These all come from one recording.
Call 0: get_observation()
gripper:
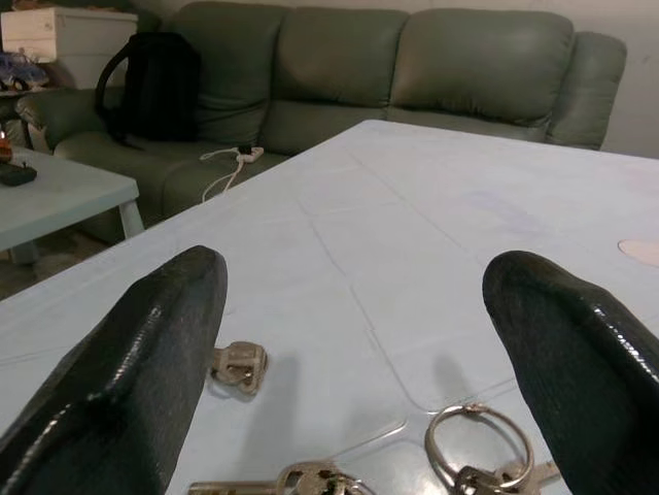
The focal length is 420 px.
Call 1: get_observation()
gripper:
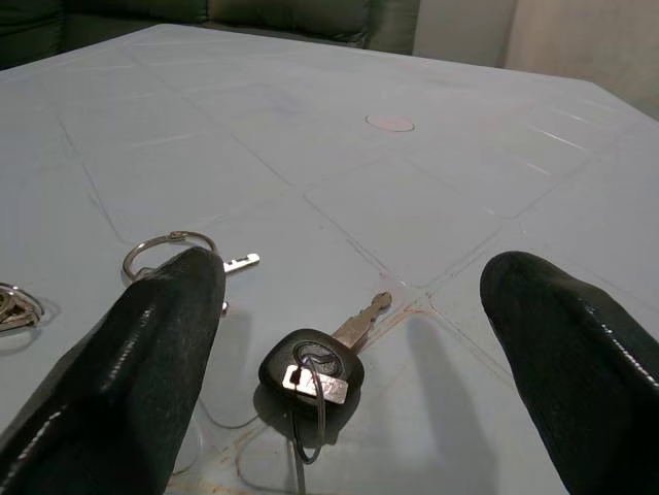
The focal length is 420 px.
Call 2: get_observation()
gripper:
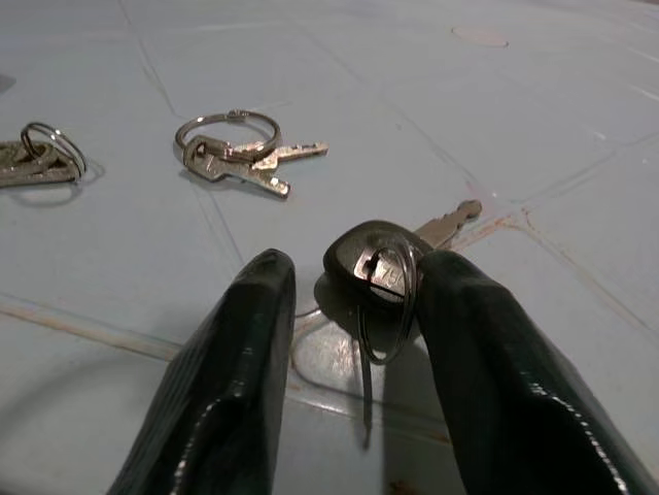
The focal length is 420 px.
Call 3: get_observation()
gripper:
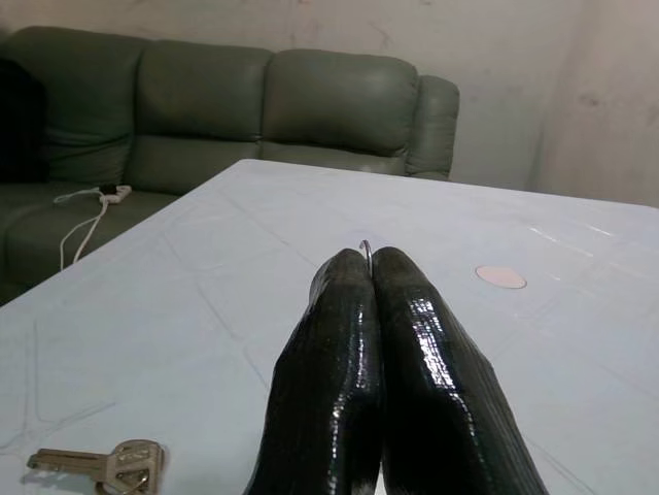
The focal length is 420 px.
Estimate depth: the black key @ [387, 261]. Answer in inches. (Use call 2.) 4.4 in
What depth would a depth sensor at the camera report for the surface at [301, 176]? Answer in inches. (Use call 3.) 29.3 in
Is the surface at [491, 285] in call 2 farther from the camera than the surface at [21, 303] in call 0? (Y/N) N
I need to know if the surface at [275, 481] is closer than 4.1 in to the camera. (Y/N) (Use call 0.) N
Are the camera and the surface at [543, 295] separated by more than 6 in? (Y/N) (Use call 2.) N
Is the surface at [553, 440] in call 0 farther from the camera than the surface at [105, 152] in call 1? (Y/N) N
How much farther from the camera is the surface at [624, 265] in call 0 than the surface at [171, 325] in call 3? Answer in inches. 1.9 in
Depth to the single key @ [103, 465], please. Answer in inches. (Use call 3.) 6.9 in
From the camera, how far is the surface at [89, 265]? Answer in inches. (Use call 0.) 10.9 in
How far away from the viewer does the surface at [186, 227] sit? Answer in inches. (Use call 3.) 17.5 in
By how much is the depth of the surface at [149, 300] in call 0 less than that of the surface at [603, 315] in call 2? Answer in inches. 2.3 in
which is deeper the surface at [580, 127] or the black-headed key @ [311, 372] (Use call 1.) the surface at [580, 127]
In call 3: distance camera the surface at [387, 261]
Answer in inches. 3.4 in
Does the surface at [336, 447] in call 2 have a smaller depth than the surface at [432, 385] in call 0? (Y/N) Y
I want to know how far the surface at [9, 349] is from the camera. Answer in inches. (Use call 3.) 9.4 in
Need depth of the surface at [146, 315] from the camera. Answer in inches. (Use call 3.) 11.3 in
